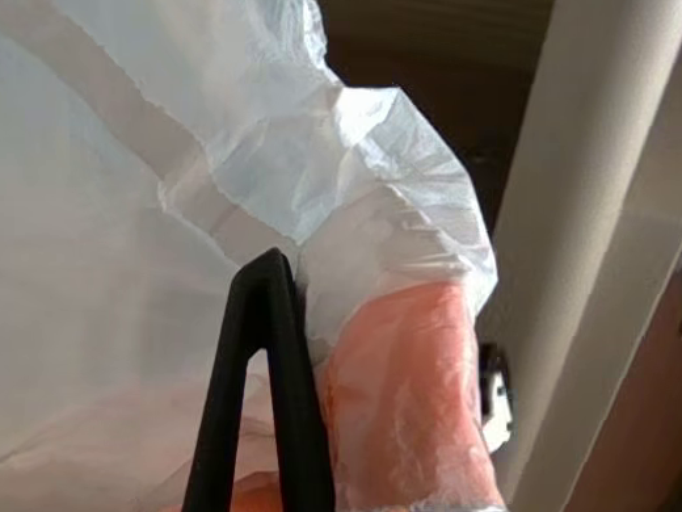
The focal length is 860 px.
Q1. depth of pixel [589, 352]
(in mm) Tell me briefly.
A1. Close to 663 mm.

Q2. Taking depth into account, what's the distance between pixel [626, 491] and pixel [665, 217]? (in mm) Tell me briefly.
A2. roughly 767 mm

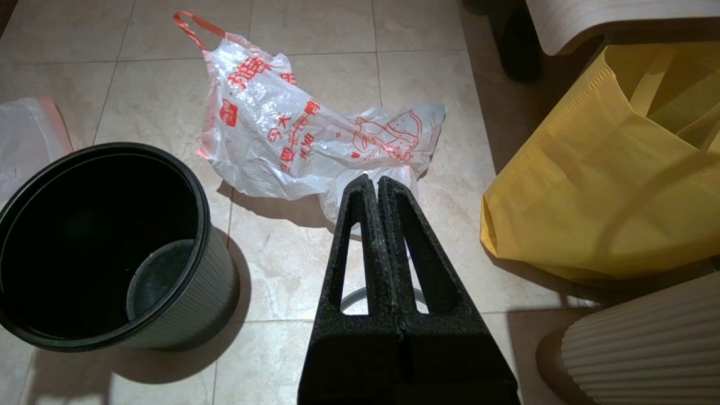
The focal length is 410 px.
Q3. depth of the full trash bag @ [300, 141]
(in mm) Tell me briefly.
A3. Close to 612 mm.

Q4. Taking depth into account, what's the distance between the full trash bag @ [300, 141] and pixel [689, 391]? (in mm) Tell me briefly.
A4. roughly 534 mm

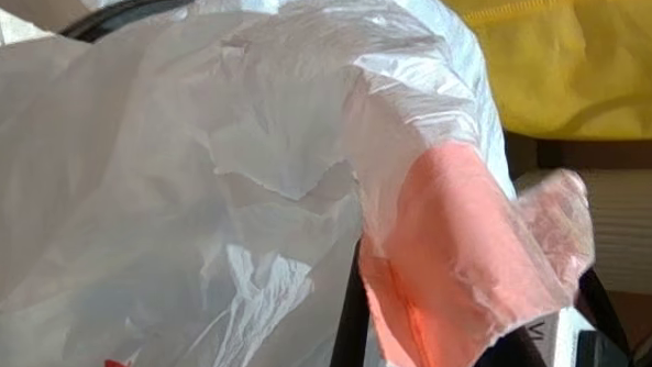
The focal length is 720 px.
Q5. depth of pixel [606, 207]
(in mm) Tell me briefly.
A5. Close to 815 mm.

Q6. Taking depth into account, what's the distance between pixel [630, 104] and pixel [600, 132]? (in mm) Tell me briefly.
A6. roughly 43 mm

